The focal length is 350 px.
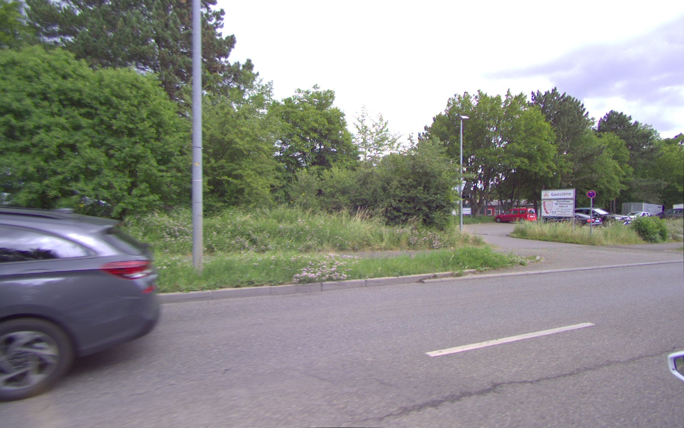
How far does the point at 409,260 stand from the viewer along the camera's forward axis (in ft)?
31.2

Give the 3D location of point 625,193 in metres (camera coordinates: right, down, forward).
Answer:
(45.69, -3.55, 57.14)

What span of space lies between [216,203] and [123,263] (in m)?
10.6

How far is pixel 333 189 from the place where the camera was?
663 inches

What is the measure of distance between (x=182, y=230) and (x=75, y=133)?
29.4 ft

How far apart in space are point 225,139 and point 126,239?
1069cm

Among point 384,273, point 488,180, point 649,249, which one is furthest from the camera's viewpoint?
point 488,180

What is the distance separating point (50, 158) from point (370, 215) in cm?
1140

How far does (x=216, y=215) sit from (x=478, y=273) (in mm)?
8400

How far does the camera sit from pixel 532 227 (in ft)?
77.1

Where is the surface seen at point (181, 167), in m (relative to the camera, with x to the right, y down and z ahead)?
(-5.61, -1.63, 12.06)

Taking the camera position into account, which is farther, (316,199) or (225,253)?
(316,199)

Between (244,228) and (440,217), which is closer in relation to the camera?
(244,228)

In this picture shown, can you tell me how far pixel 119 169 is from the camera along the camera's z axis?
10767mm

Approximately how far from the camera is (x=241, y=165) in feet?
42.5

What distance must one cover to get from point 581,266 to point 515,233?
46.1 feet

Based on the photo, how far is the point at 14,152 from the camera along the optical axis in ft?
30.3

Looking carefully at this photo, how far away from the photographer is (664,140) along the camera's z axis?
63.0 m

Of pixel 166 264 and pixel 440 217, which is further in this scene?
pixel 440 217

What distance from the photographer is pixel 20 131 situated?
9362 millimetres

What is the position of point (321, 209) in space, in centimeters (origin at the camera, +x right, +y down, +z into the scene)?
(-107, -31, 1597)

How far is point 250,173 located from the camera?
12646 millimetres

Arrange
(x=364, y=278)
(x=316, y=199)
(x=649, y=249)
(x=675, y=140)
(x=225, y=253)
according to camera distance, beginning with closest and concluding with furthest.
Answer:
(x=225, y=253) → (x=364, y=278) → (x=316, y=199) → (x=649, y=249) → (x=675, y=140)
